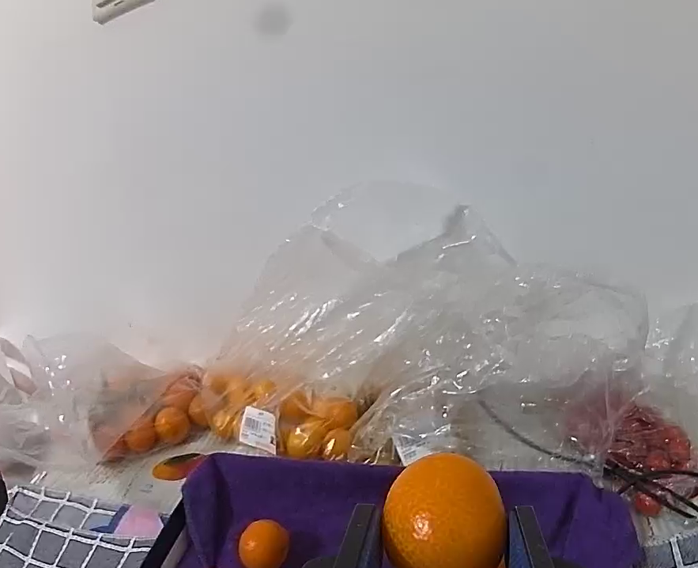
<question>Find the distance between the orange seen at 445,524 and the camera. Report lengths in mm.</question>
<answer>It's 96 millimeters away.</answer>
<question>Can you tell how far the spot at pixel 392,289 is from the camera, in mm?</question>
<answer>Somewhere near 433 millimeters.</answer>
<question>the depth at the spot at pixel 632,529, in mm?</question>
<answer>Close to 260 millimeters.</answer>
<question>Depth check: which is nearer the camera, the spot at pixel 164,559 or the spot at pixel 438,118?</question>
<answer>It's the spot at pixel 164,559.</answer>
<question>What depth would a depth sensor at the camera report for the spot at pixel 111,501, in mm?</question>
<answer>Looks like 414 millimeters.</answer>
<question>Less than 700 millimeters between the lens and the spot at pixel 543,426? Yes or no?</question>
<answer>yes</answer>
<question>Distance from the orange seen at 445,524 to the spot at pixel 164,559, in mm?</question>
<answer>Close to 321 millimeters.</answer>
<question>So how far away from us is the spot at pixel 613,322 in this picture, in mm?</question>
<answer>The depth is 268 millimeters.</answer>
